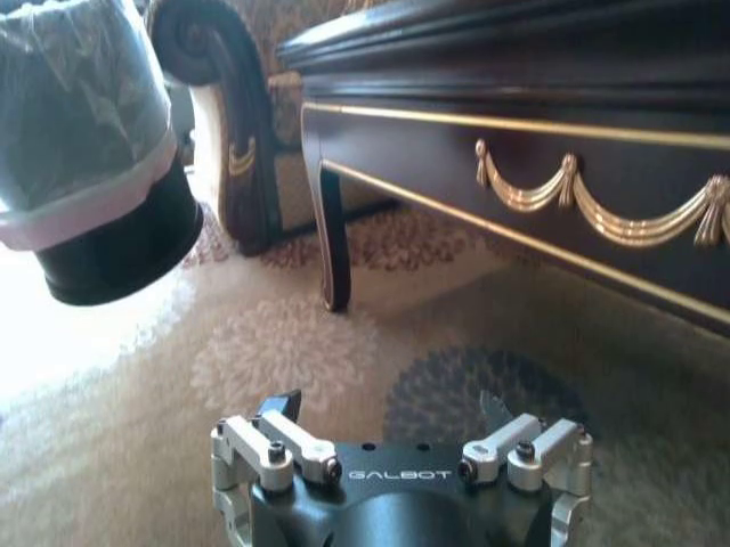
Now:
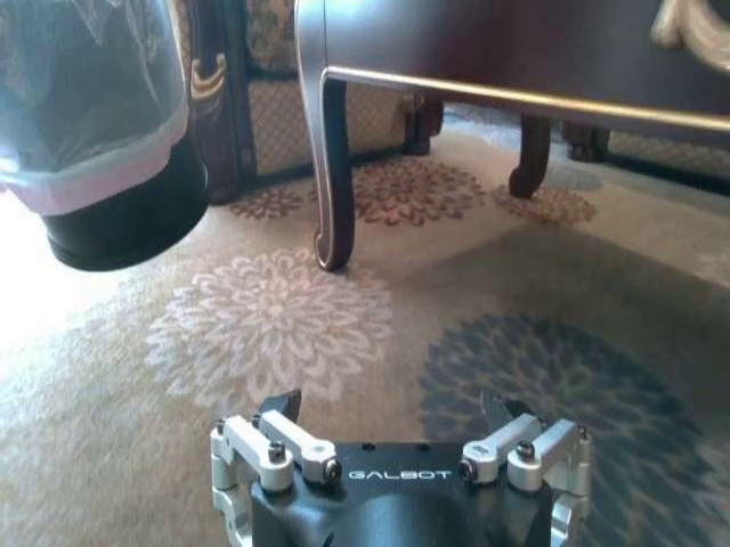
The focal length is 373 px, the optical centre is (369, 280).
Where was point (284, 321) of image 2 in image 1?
[292, 353]
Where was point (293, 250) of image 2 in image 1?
[306, 295]
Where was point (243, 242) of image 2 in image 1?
[268, 288]
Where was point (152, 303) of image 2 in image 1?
[197, 340]
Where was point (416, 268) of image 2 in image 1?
[403, 308]
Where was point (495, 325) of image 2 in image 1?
[457, 355]
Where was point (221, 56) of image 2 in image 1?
[252, 140]
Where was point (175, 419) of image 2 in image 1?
[209, 424]
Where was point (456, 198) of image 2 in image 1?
[451, 243]
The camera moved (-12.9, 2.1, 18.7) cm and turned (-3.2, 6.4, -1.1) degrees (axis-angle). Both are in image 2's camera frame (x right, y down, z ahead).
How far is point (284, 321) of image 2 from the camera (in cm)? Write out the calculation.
Same point in image 1: (292, 353)
Lens distortion: small, but non-square pixels can throw off triangulation
Depth by eye: about 68.6 cm
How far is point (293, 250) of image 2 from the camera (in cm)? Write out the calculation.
Same point in image 1: (306, 295)
Lens distortion: small
Corrected for the turn = (306, 295) rotated by (3.2, -6.4, 1.1) degrees = (262, 273)
Disparity in x = 262 - 293 = -31 px
Pixels from centre = 262 - 369 = -107 px
Depth = (focal length * move right - pixels from centre * move ahead) / disparity = (373 * (-12.9) - (-107) * 18.7) / (-31) = (-4811.7 - (-2000.9)) / (-31) = -2810.8 / (-31) = 90.7 cm
